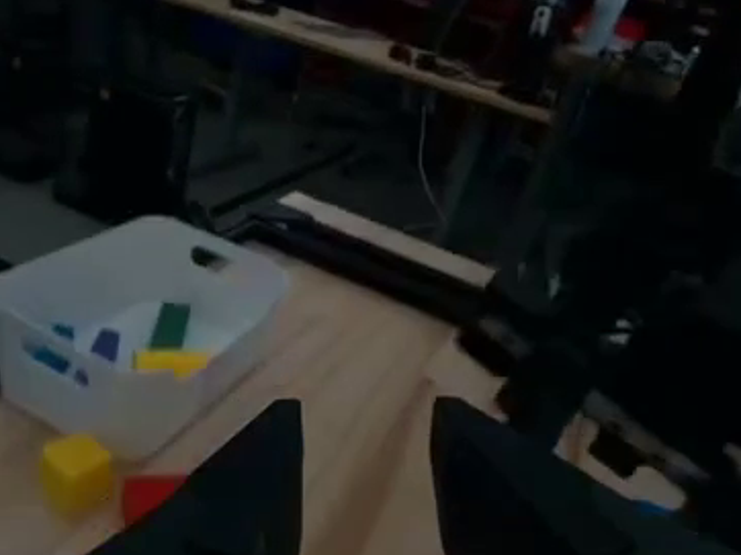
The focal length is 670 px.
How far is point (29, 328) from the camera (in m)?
0.399
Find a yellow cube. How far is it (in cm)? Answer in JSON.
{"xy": [74, 457], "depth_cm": 38.3}
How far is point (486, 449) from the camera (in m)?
0.085
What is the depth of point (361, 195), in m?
3.437
